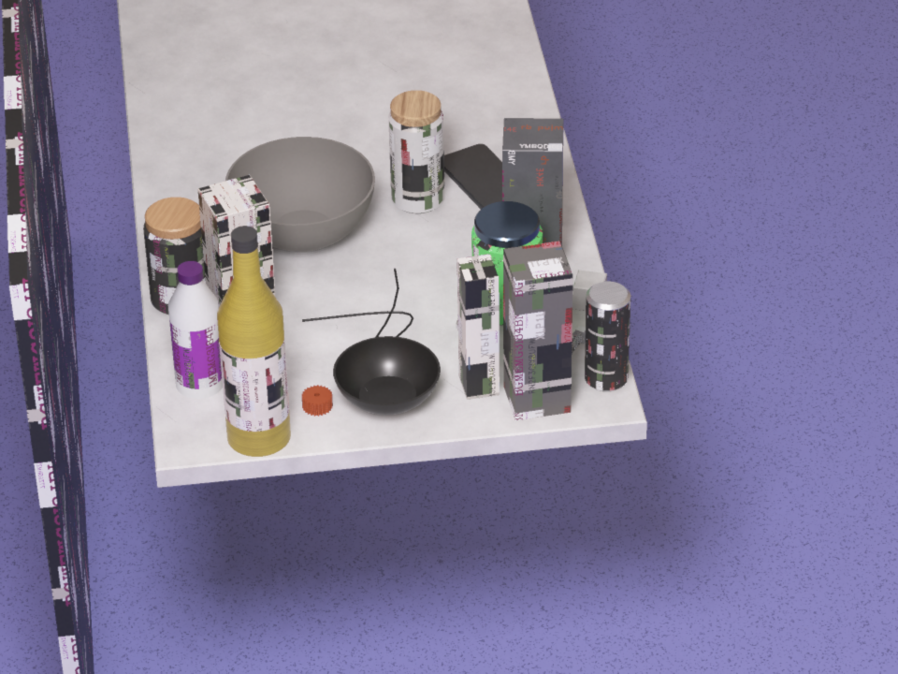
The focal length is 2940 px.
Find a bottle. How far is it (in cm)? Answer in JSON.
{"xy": [253, 356], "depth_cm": 337.0}
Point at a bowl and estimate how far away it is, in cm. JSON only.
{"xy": [386, 374], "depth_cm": 357.2}
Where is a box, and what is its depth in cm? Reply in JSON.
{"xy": [478, 327], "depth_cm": 347.3}
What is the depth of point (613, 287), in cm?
349.0
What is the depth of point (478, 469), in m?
4.414
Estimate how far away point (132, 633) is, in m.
4.157
